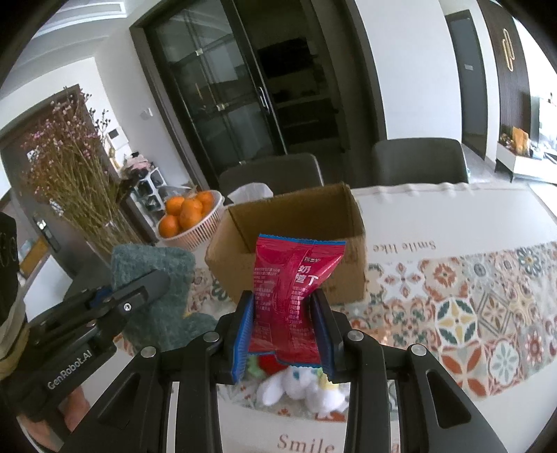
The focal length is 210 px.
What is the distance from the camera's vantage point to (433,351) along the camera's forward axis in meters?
0.234

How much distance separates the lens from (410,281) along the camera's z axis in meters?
0.340

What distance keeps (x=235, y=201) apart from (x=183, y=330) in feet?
1.540

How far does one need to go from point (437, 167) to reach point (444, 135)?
0.883m

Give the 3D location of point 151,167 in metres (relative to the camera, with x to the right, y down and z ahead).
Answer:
(-1.174, -0.654, 1.600)

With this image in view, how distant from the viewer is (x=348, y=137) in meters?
1.446

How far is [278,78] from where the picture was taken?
49.16 inches

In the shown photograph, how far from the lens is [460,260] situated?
0.326 m

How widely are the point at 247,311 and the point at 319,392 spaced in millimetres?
193

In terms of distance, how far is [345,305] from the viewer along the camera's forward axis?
35.3cm

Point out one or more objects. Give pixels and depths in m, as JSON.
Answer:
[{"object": "red snack packet", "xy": [289, 279], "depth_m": 0.108}]

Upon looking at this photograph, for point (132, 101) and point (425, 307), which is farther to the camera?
point (132, 101)

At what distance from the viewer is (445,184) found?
50.0cm

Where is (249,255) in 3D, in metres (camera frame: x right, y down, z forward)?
(-0.043, 0.021, 0.285)

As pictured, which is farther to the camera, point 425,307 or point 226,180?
point 226,180

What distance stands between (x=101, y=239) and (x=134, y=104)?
66.62 inches

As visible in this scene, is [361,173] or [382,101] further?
[361,173]

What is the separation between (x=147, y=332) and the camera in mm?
127
